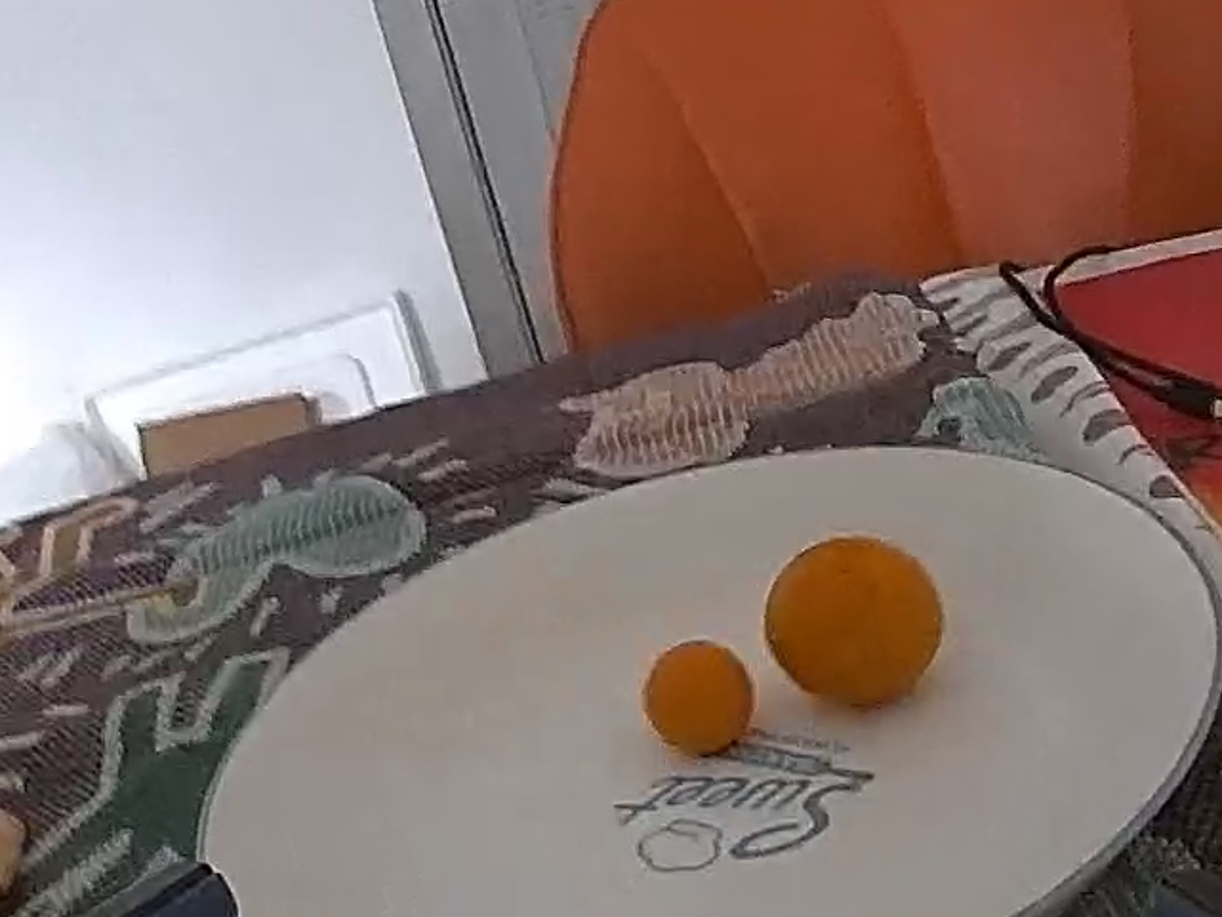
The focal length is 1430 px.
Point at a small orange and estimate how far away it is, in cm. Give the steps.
Position in the image: (700, 692)
Edges: (698, 641), (698, 757)
Span in the image = 757 − 641 = 116 px
Physical span ≈ 2.6 cm
Depth = focal length × physical span ÷ span in the image = 1430 × 2.6 ÷ 116 = 32.1 cm
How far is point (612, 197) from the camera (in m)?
0.800
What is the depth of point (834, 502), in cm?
35.4
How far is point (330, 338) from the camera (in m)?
1.801
